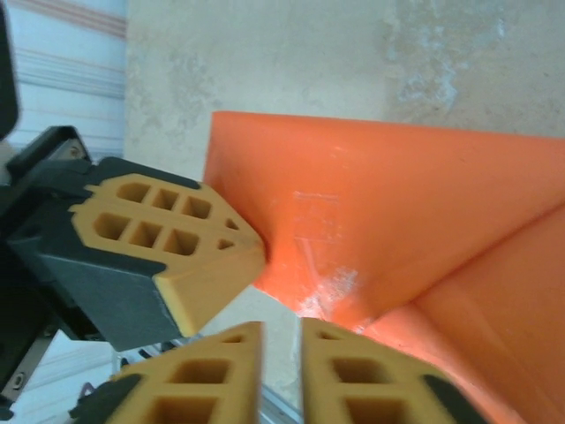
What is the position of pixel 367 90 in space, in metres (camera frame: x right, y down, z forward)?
(0.068, -0.094, 0.272)

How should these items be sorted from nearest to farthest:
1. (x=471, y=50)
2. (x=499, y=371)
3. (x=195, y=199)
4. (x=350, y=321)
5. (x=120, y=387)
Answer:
(x=120, y=387) → (x=499, y=371) → (x=350, y=321) → (x=195, y=199) → (x=471, y=50)

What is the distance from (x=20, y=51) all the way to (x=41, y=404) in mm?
606

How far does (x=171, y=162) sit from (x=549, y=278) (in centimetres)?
47.8

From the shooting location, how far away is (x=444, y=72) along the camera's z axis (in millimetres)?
231

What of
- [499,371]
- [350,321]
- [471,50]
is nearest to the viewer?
[499,371]

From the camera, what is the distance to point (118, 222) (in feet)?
0.39

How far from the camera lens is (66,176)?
4.89 inches

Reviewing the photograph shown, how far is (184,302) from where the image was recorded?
111 millimetres

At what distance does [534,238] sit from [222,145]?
11.8 centimetres

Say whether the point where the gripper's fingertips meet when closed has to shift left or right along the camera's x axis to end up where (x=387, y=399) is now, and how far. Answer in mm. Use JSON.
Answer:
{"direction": "right", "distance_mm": 18}

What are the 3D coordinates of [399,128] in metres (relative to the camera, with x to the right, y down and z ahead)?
(0.033, -0.023, 0.098)

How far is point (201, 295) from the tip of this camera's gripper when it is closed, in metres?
0.04

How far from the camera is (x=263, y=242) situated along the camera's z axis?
0.440 feet

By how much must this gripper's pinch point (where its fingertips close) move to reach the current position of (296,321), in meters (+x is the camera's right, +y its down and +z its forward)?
(0.015, 0.076, 0.247)

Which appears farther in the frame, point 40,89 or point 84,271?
point 40,89

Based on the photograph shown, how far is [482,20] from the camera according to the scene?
0.701 ft

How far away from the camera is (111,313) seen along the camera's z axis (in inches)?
4.58

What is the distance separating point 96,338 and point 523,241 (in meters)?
0.15

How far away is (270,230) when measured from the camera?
0.13 metres

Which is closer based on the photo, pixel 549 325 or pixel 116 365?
pixel 549 325

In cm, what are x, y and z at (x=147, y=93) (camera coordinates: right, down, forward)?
(-20.5, -18.0, 53.5)

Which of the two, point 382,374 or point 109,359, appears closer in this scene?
point 382,374

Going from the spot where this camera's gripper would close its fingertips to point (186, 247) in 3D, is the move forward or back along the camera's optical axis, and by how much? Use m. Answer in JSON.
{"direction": "forward", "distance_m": 0.031}

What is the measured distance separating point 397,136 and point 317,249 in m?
0.04

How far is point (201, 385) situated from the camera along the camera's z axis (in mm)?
61

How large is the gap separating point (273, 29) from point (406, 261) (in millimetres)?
314
